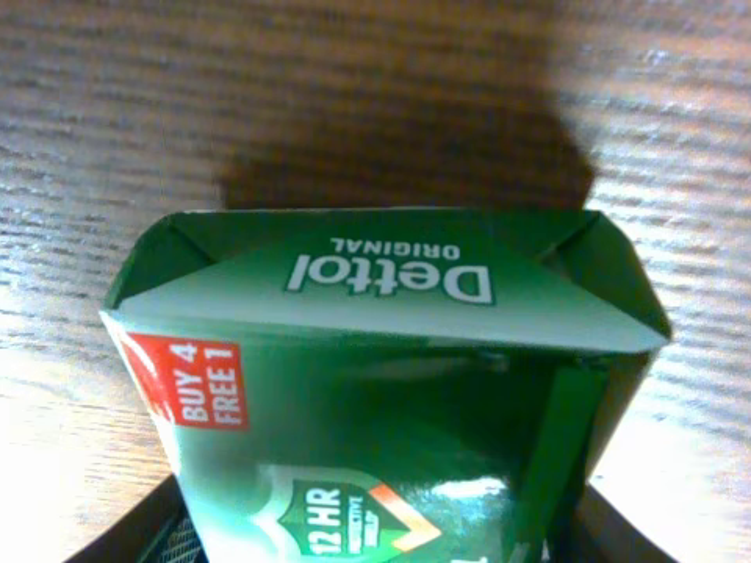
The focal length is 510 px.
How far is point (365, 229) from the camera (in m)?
0.061
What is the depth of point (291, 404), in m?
0.053
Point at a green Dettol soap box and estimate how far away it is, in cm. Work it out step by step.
Pixel: (385, 357)
Endpoints: (138, 386), (636, 386)
Apparent size = 636 - 138 = 498 px
Actual size ≈ 5.1 cm
Depth = focal length · actual size / apparent size = 510 · 5.1 / 498 = 5.2 cm
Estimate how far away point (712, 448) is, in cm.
9.4
